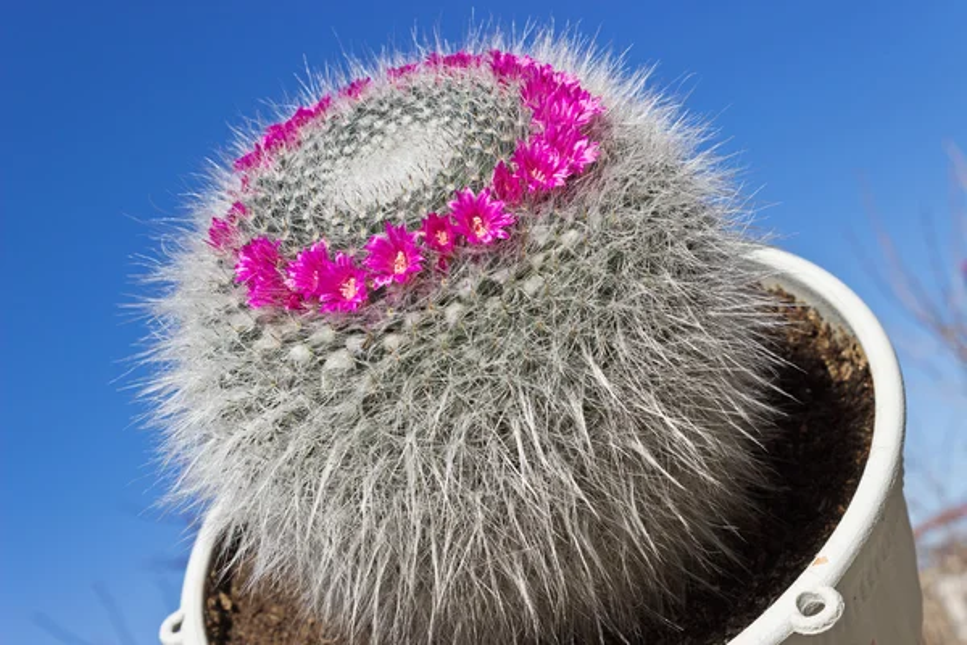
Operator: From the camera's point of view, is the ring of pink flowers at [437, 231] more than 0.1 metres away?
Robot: Yes.
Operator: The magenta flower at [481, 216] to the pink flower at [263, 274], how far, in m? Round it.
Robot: 0.04 metres.
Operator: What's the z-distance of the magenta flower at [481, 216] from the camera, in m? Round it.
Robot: 0.25 metres.
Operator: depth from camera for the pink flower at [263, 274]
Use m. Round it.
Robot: 0.26 metres.
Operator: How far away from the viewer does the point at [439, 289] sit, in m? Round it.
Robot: 0.25 metres.
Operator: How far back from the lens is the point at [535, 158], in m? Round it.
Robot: 0.26 metres.
